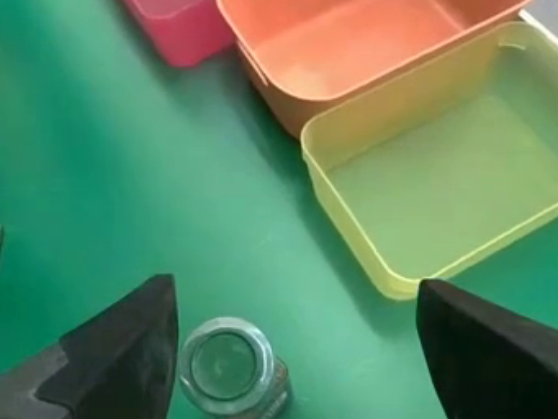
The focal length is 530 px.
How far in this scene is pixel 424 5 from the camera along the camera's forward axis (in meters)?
0.467

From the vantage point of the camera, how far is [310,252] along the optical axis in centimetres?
37.8

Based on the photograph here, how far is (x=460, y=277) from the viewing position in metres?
0.364

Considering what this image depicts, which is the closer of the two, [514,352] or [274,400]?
[514,352]

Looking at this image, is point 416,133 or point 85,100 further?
point 85,100

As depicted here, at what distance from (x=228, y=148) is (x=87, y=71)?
0.514ft

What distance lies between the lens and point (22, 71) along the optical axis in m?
0.471

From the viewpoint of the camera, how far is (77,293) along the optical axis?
1.225ft

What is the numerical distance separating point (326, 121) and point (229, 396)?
189 millimetres

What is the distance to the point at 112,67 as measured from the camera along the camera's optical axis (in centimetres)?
46.6

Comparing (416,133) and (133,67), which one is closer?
(416,133)

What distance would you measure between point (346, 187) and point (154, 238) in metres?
0.145

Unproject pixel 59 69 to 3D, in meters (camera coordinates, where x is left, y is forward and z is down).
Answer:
(0.197, 0.469, -0.125)

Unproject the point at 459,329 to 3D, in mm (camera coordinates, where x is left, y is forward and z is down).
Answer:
(-31, 93, 21)

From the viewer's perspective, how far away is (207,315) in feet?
1.187

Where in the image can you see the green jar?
[233, 373]

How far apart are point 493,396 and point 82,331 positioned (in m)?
0.063

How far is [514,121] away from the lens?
1.333 feet
